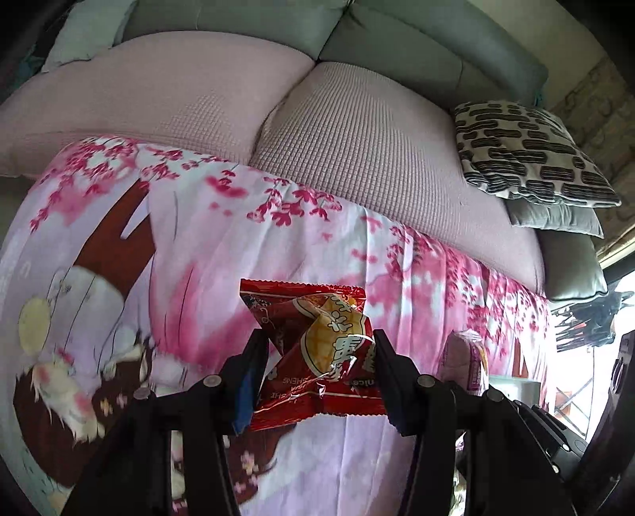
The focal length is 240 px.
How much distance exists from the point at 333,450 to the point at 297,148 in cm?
34.8

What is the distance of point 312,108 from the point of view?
332 mm

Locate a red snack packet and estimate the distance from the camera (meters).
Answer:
[313,353], 0.087 meters

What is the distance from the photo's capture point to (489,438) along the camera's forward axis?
0.135 feet

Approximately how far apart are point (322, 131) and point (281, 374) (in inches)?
13.02

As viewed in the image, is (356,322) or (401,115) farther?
(401,115)

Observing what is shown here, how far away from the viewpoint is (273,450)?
15.8cm

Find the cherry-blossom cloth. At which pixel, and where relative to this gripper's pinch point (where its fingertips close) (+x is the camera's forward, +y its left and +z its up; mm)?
(206, 237), offset (68, 97, 66)

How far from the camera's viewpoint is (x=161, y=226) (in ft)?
0.606

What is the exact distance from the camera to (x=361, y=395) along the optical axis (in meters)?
0.095

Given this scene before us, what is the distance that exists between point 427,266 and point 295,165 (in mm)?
209

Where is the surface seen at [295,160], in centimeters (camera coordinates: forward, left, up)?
(29.2, 2.8, 14.6)

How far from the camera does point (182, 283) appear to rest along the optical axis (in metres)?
0.177

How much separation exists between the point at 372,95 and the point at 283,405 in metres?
0.553

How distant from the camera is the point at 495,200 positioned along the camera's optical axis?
383 mm

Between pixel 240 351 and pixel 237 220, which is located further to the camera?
pixel 237 220

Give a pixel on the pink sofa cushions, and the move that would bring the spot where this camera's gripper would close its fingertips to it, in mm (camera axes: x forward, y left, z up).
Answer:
(356,139), offset (189, -60, 234)

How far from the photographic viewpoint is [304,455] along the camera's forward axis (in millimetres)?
163

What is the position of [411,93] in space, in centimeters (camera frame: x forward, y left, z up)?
(49.6, -26.0, 49.5)

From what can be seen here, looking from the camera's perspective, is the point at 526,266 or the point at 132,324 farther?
the point at 526,266
